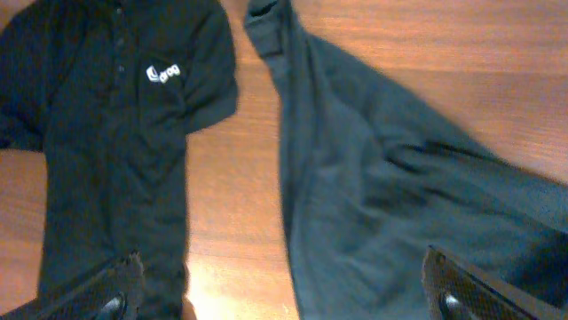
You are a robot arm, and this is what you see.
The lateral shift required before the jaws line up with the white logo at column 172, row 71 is 14.8 cm left.
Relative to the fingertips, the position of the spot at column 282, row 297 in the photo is lower.
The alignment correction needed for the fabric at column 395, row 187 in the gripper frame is 14.3 cm right and 12.2 cm down.
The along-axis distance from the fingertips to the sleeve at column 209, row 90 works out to 31.0 cm.
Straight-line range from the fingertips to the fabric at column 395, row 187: 31.1 cm.
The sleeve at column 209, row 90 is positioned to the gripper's left.
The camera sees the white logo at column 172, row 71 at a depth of 38.0 cm.
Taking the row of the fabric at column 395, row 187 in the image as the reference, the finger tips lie below it.
